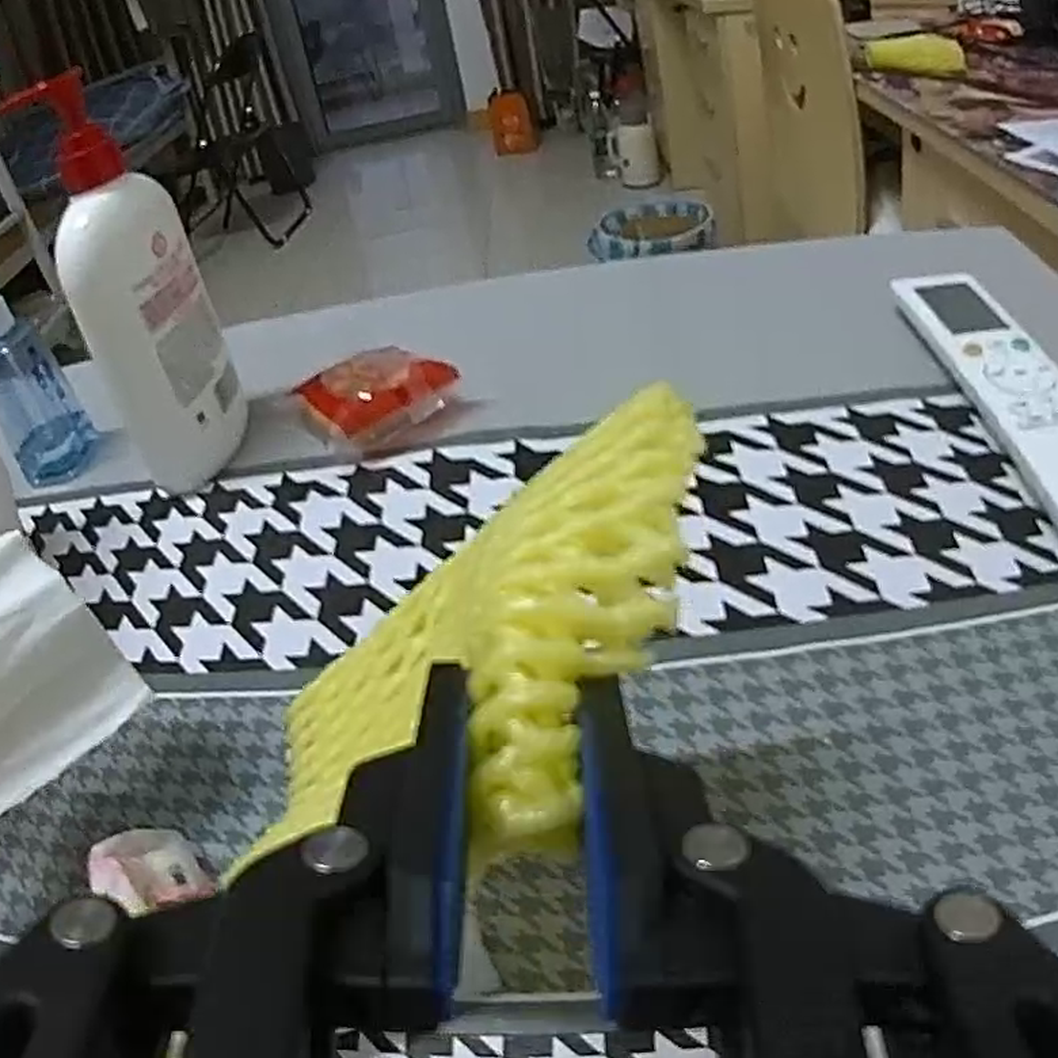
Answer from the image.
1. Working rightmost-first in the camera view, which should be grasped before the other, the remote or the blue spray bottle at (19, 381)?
The remote.
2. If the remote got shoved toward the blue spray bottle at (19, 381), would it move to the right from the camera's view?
No.
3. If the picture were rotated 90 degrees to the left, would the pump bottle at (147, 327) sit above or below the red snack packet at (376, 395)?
Below.
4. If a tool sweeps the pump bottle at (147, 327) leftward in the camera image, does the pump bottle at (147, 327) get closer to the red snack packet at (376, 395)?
No.
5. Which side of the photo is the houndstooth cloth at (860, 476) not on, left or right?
Left.
